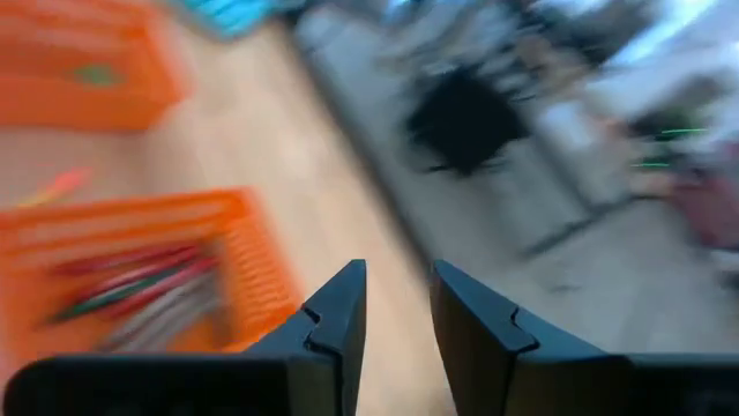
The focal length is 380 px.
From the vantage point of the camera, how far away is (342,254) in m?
0.40

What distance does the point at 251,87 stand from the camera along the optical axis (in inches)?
18.20

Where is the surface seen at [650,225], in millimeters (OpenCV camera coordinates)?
(2651, 134, 3488)

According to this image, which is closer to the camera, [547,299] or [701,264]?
[547,299]

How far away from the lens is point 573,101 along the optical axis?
104.91 inches

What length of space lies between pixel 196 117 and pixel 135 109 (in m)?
0.09

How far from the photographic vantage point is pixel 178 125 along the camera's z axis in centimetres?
36.2

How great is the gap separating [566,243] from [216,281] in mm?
3164

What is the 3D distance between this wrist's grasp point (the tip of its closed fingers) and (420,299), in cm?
34.7

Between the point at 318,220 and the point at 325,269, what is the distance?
0.195ft

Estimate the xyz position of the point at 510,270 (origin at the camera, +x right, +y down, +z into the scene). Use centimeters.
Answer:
(89.8, 37.1, 234.7)

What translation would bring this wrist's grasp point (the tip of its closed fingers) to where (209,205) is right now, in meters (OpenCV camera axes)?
(-0.128, -0.023, 0.172)

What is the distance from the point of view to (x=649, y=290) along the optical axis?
10.847ft

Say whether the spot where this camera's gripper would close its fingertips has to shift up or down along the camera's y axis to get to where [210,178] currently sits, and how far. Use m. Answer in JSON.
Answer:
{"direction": "up", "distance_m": 0.049}

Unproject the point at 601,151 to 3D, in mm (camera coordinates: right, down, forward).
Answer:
(1635, -416, 2613)

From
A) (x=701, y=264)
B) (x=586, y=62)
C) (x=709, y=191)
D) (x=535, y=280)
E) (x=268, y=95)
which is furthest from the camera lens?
(x=701, y=264)

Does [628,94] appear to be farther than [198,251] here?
Yes

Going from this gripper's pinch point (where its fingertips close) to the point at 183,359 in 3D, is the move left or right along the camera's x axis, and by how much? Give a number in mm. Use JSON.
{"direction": "left", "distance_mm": 28}

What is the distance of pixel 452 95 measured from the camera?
2.23 metres

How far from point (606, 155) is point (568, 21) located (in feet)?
3.19

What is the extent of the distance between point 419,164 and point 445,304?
2375 mm

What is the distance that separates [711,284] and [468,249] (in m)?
2.88

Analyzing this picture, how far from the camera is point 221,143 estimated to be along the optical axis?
382 millimetres

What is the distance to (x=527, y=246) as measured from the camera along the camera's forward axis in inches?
104.89

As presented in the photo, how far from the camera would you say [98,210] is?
0.732ft

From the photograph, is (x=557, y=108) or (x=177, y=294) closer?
(x=177, y=294)

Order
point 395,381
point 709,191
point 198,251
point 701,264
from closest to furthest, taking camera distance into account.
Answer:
1. point 198,251
2. point 395,381
3. point 709,191
4. point 701,264
